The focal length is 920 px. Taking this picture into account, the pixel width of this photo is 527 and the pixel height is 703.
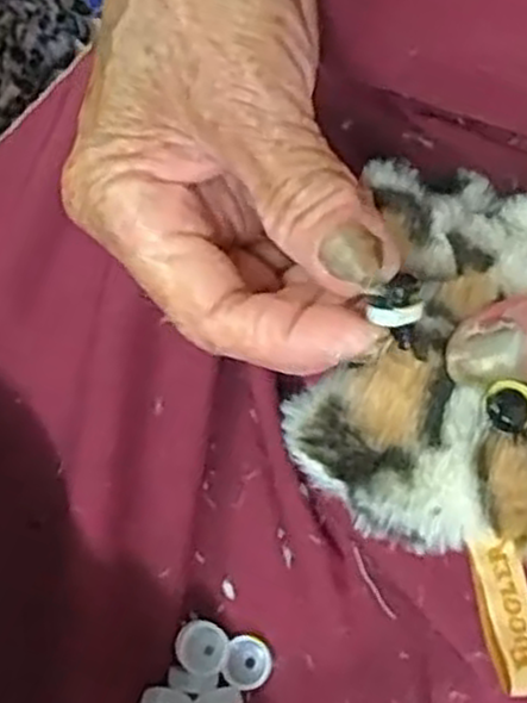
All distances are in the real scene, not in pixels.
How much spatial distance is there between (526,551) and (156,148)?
0.407 feet

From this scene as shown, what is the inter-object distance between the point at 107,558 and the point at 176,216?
122 millimetres

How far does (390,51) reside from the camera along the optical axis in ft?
0.739

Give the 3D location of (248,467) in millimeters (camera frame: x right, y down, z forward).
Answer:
(-5, 40, 318)

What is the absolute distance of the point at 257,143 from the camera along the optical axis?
206mm

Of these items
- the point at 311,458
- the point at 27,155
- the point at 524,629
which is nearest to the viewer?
the point at 524,629

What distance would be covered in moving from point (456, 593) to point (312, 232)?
0.114 m

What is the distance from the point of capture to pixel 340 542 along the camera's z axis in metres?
0.305

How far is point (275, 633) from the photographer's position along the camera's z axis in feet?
1.007

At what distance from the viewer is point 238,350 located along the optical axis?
0.703ft

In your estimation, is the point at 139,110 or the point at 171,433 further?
the point at 171,433

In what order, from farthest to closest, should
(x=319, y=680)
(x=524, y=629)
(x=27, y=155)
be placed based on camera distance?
(x=27, y=155), (x=319, y=680), (x=524, y=629)

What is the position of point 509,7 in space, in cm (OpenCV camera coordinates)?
(5.5, -7.7, 20.5)

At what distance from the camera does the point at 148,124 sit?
214mm

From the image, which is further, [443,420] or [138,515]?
[138,515]

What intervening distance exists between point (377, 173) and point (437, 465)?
0.083 metres

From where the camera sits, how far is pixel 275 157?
206 mm

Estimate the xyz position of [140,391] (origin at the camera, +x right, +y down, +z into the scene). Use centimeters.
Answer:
(-4.1, 1.3, 30.4)

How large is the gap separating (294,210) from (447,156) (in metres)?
0.074

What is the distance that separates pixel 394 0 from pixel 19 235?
0.165 meters

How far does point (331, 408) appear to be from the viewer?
218 mm

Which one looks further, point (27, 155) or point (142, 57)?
point (27, 155)

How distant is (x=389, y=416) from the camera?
0.212 m
